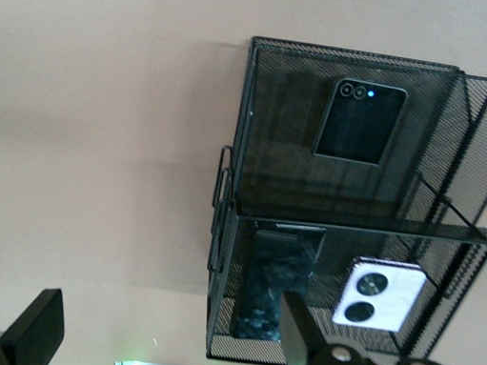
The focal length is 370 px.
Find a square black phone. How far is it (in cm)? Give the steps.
Pixel: (363, 111)
Opposite edges: (349, 159), (372, 82)
Apparent size = √((372 - 349)² + (159 - 82)²) = 80 px
Actual size ≈ 8.1 cm
Depth = focal length × actual size / apparent size = 370 × 8.1 / 80 = 37.5 cm
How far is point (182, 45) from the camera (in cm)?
41.6
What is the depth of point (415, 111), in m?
0.441
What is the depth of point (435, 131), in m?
0.447
